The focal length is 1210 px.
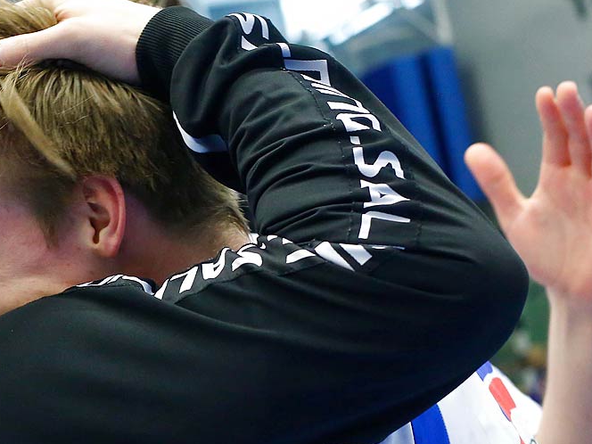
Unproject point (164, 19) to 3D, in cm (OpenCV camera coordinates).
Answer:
(-13, -20, 122)

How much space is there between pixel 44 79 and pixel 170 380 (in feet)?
1.26

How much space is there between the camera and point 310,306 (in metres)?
1.00

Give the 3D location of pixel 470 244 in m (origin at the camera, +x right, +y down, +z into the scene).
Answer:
(0.14, 0.02, 1.05)

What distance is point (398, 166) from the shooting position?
1.10 metres

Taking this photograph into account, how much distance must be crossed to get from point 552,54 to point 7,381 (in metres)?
16.9

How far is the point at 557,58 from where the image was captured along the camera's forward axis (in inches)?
679

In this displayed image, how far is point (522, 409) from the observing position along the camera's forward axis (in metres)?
1.77

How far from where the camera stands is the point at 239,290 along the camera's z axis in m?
1.02

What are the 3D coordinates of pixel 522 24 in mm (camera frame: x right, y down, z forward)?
(3065, -2698, 17865)

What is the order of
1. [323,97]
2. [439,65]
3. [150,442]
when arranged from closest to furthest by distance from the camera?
[150,442] → [323,97] → [439,65]

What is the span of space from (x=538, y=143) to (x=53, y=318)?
1610 centimetres

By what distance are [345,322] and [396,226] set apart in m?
0.10

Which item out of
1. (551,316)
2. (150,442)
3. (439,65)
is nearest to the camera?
(150,442)

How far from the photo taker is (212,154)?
121cm

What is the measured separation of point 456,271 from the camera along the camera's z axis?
1.04 meters

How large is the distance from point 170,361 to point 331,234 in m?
0.17

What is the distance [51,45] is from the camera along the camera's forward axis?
119cm

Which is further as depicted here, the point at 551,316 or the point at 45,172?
the point at 551,316

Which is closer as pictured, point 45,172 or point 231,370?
point 231,370

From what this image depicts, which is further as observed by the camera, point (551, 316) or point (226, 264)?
point (551, 316)

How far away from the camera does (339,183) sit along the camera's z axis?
107cm

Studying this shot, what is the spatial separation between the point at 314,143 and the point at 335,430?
26 centimetres
